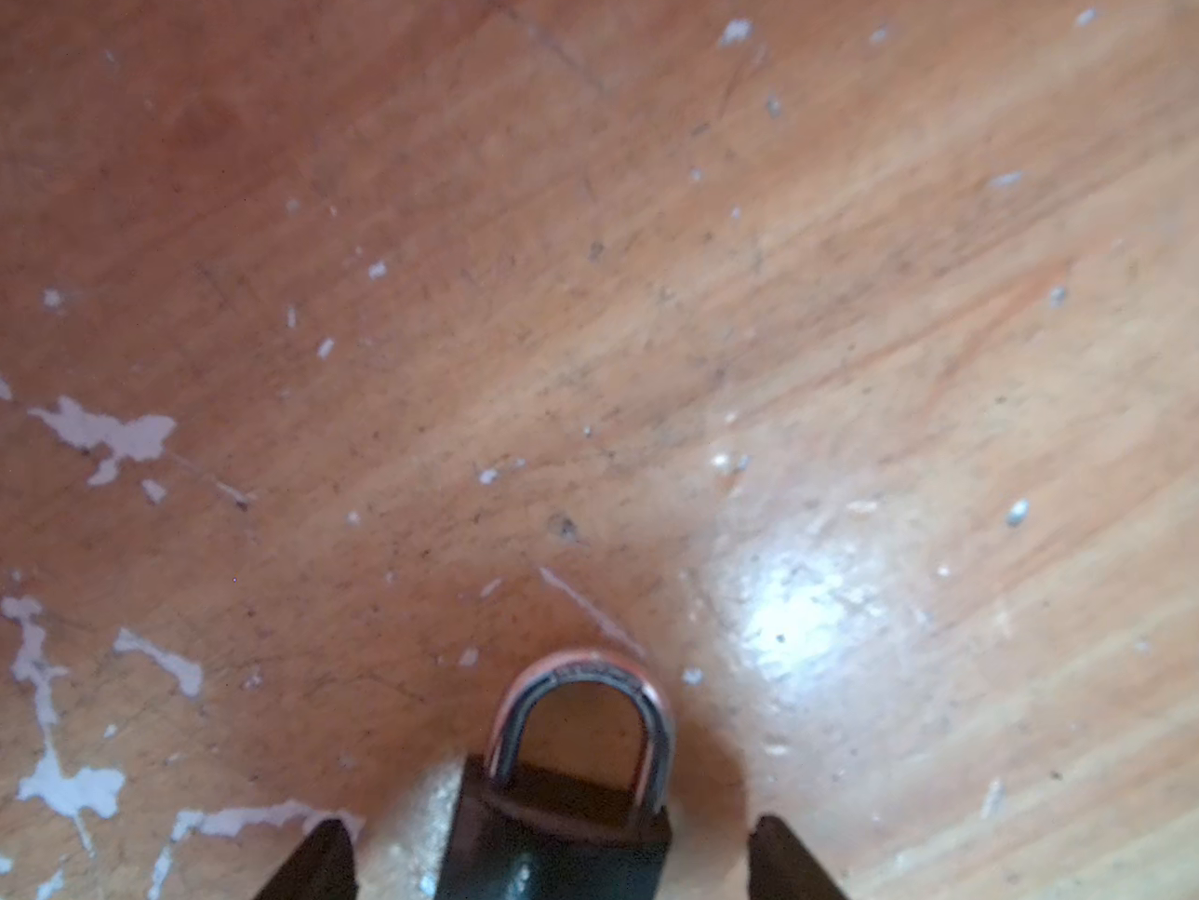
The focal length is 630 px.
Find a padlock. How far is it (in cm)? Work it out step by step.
Position in the image: (558, 846)
Opposite edges: (457, 799), (667, 849)
Size in pixels = √((667 - 457)² + (849 - 799)²) = 216 px
Real size ≈ 3.1 cm
Depth = focal length · real size / size in pixels = 630 · 3.1 / 216 = 9.0 cm
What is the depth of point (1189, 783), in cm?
9.9
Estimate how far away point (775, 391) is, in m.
0.090
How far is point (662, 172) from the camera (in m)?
0.085
